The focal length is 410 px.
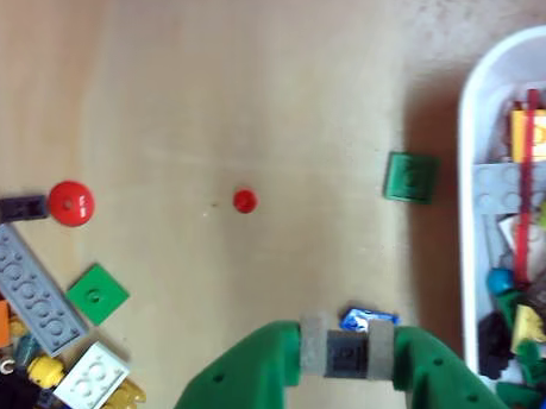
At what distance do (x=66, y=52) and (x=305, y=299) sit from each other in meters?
0.13

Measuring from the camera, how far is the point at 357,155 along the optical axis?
153 millimetres

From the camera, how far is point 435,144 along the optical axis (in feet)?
0.48

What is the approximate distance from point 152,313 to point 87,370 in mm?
30

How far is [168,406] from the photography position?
168 millimetres

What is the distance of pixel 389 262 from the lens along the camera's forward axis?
0.15 meters

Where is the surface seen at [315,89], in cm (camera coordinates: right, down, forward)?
(1.6, -4.2, 15.3)

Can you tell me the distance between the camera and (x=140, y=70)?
162 millimetres

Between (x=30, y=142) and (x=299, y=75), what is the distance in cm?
10.8

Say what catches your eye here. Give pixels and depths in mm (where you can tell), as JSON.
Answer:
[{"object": "small dark grey Lego", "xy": [343, 357], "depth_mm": 104}, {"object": "bin", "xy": [474, 177]}, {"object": "green square plate", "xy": [408, 177], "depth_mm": 150}, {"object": "small blue Lego", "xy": [370, 318]}, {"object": "red stud", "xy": [244, 199], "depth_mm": 161}]

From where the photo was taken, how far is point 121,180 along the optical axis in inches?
6.51

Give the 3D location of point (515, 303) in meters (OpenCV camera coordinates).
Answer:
(0.087, 0.036, 0.143)

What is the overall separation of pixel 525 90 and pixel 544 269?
63 mm

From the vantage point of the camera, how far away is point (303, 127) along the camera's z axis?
155 millimetres

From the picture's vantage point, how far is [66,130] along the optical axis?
0.17 m
